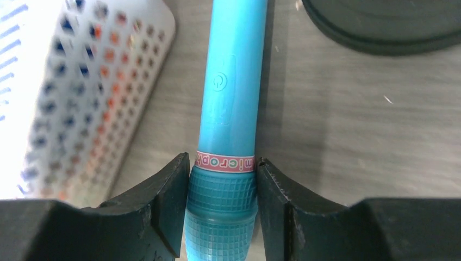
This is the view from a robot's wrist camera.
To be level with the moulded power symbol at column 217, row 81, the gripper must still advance 0.020 m.
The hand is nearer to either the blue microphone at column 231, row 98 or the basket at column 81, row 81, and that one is the blue microphone.
